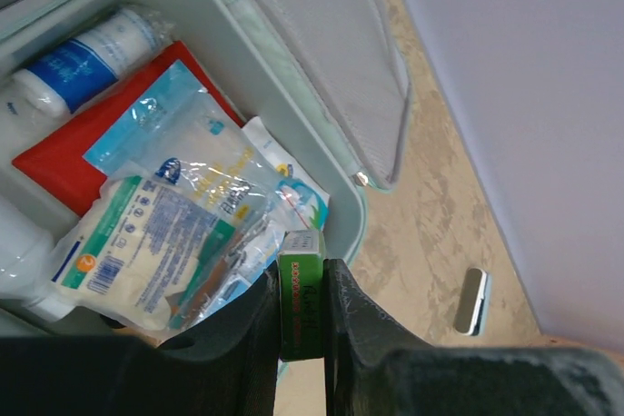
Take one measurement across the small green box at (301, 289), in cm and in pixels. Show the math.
Physical size: about 4.4 cm
Edges: (301, 231), (301, 359)
Apparent size = 359 - 231 = 128 px
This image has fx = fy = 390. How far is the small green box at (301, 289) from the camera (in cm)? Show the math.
Distance from the camera = focal length * physical size / apparent size = 390 * 4.4 / 128 = 13.4 cm
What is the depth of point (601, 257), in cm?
63.8
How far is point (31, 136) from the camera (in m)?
0.234
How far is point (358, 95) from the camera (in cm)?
34.0
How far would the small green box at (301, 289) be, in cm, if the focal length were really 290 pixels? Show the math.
Distance from the camera = focal length * physical size / apparent size = 290 * 4.4 / 128 = 10.0 cm
